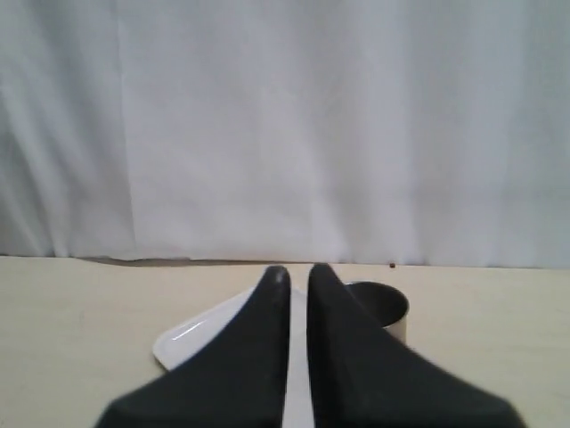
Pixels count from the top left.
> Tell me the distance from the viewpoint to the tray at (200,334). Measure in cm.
52.3 cm.
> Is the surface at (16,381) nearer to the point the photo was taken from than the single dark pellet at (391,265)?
Yes.
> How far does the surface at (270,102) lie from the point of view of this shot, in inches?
23.9 in.
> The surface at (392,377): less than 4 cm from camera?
No.
